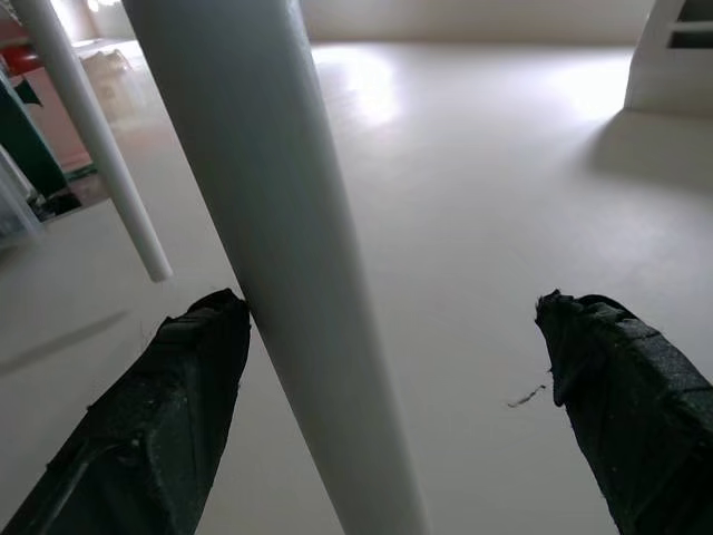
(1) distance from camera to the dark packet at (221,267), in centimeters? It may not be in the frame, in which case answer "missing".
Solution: missing
(2) Point (650,495) or point (221,294): which one is nearer the camera?
Solution: Point (650,495)
